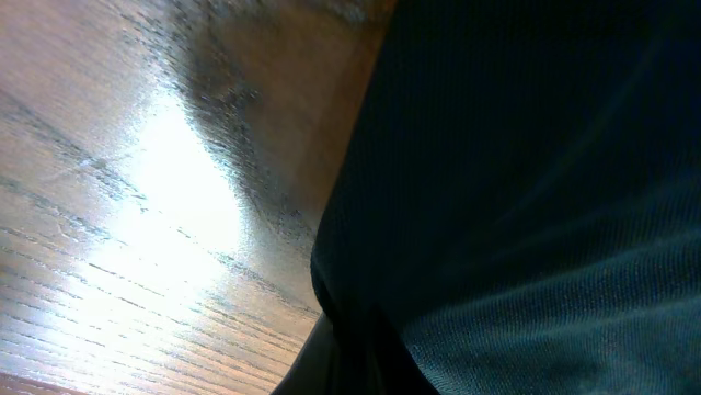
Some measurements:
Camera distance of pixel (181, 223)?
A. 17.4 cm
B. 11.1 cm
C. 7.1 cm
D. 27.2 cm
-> C
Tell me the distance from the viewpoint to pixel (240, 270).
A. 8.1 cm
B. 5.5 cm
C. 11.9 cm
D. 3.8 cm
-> A
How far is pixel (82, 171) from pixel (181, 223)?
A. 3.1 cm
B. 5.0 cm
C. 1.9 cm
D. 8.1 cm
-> C
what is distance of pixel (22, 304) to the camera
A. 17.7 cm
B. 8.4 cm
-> B
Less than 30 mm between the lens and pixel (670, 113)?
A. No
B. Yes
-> A
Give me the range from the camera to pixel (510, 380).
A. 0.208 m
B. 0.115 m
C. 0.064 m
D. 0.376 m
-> B
